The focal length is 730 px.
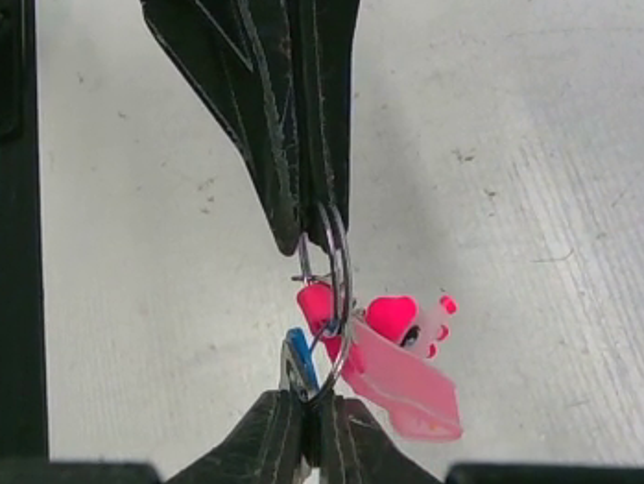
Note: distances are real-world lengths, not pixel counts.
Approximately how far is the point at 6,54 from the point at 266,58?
440 mm

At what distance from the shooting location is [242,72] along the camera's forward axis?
0.489ft

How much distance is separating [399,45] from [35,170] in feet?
0.82

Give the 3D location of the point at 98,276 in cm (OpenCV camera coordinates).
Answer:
(-13.6, 2.1, 44.1)

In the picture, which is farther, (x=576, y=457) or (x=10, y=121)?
(x=10, y=121)

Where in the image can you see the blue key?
(303,357)

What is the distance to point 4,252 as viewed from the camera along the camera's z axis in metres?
0.46

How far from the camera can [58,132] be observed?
0.49m

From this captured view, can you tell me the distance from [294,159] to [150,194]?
32.0cm

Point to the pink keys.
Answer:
[395,355]

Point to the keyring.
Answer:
(334, 283)

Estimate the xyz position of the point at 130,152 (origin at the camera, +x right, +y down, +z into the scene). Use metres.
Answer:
(-0.125, -0.058, 0.466)

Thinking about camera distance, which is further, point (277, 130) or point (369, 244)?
point (369, 244)

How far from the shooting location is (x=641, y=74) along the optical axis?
0.35 m

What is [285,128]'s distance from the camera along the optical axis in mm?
142

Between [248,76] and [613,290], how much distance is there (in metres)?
0.23

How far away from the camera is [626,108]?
347 mm

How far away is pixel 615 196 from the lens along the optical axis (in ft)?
1.10

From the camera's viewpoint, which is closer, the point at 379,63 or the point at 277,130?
the point at 277,130

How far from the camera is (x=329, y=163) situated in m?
0.15
